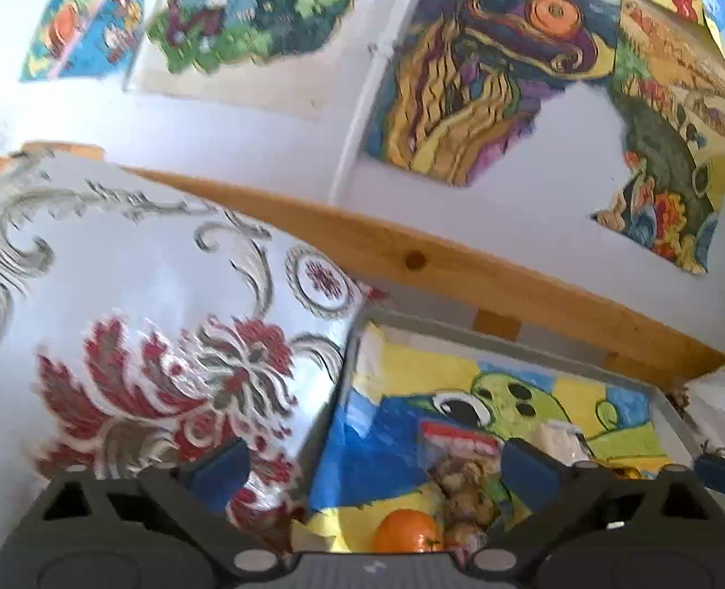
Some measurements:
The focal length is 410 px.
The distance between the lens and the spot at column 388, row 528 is 178 mm.
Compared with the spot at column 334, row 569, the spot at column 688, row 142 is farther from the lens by 362 mm.
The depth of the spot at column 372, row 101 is 419 mm.
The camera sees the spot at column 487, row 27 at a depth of 398 mm.
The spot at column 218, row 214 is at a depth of 277 mm.
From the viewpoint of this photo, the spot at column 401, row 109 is 422 mm away.
